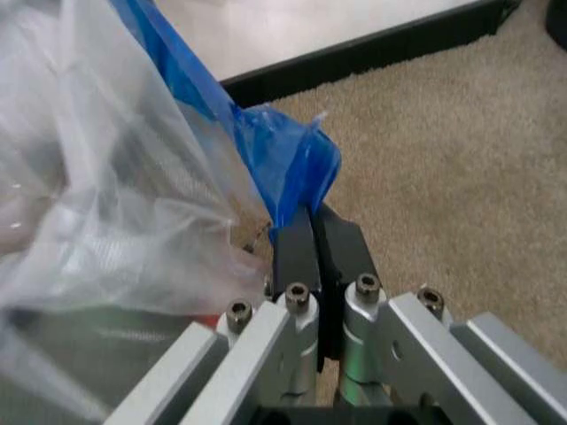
Q1. What distance separates pixel (x=364, y=90) from the camera? Report lengths in centimetres.
A1. It's roughly 47.1 centimetres from the lens.

Q2. Say the depth of pixel (x=400, y=200). Report lengths in centimetres.
A2. Estimated at 37.6 centimetres.

Q3. How far from the camera would you say pixel (x=403, y=266) is? Report lengths in centimetres.
A3. Roughly 33.3 centimetres.

Q4. Who's closer to the camera, pixel (x=374, y=289) or pixel (x=547, y=344)?
A4. That's pixel (x=374, y=289).

